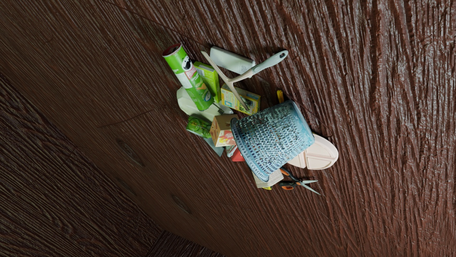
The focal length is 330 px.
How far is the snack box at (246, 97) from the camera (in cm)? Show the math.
Opposite edges: (220, 93), (259, 107)
Actual size across the line of sight ≈ 14.3 cm
Size in pixels = √((259 - 220)² + (107 - 93)²) = 41 px
Depth = focal length · actual size / size in pixels = 330 · 14.3 / 41 = 115.1 cm
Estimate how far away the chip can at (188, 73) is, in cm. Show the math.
Opposite edges: (169, 47), (209, 107)
Actual size across the line of sight ≈ 24.1 cm
Size in pixels = √((209 - 169)² + (107 - 47)²) = 72 px
Depth = focal length · actual size / size in pixels = 330 · 24.1 / 72 = 110.5 cm
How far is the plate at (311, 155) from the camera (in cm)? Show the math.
Opposite edges: (327, 140), (301, 168)
Actual size across the line of sight ≈ 13.4 cm
Size in pixels = √((327 - 301)² + (168 - 140)²) = 38 px
Depth = focal length · actual size / size in pixels = 330 · 13.4 / 38 = 116.4 cm
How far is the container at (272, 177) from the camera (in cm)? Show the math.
Opposite edges: (254, 178), (283, 176)
Actual size across the line of sight ≈ 12.0 cm
Size in pixels = √((283 - 254)² + (178 - 176)²) = 29 px
Depth = focal length · actual size / size in pixels = 330 · 12.0 / 29 = 136.6 cm
